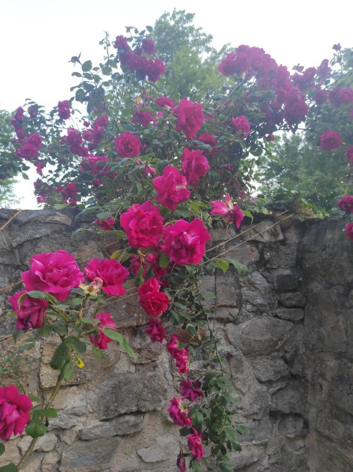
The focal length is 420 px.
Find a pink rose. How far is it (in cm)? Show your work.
Pixel: (53, 274)
Edges: (22, 274), (83, 274)
Apparent size = 83 - 22 = 61 px
Actual size ~ 10.0 cm
Distance from the camera = focal length * actual size / apparent size = 420 * 10.0 / 61 = 68.9 cm
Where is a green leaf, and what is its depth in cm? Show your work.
Pixel: (120, 341)
Edges: (103, 328), (137, 357)
Apparent size = sqrt((137 - 103)**2 + (357 - 328)**2) = 45 px
Actual size ~ 7.7 cm
Distance from the camera = focal length * actual size / apparent size = 420 * 7.7 / 45 = 71.9 cm
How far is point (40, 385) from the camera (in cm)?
103.4
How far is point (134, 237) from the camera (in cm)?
83.4
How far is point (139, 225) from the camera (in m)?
0.839
